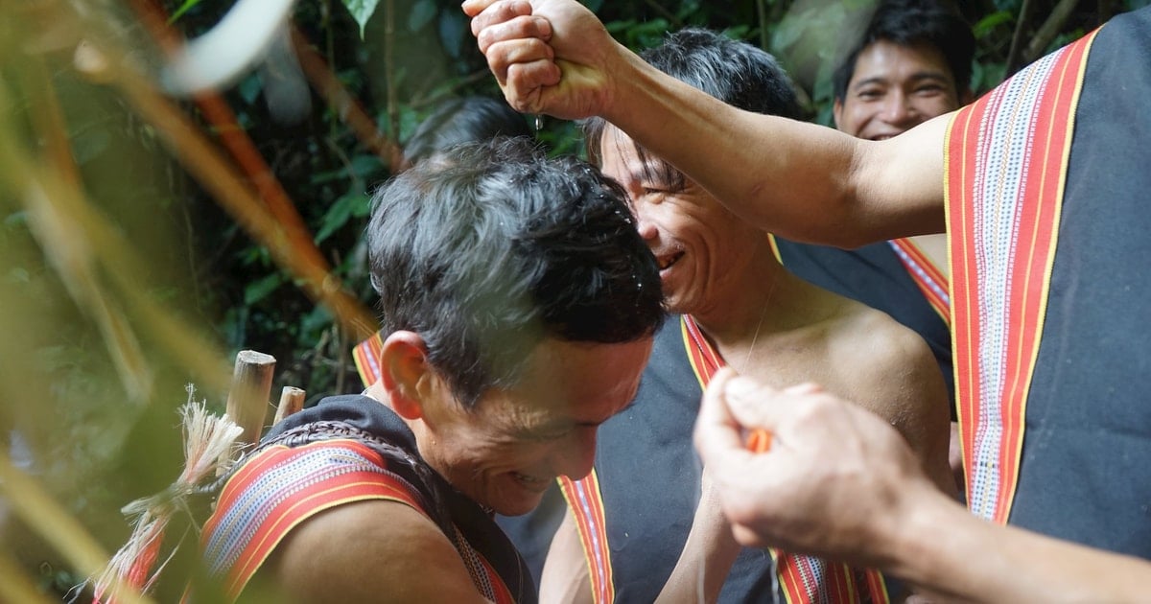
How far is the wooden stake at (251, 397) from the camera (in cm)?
117.1
